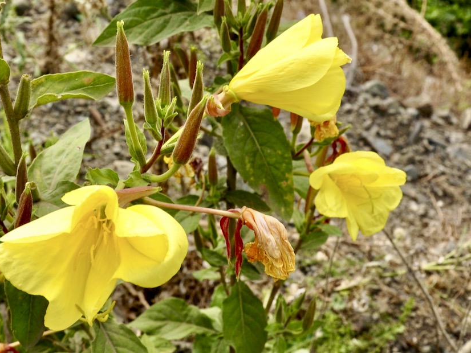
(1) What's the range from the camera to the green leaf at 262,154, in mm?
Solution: 382
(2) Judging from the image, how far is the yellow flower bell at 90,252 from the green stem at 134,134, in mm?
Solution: 50
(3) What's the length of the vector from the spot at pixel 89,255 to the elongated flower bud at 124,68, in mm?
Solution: 75
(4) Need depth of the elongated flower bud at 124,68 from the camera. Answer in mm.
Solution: 314
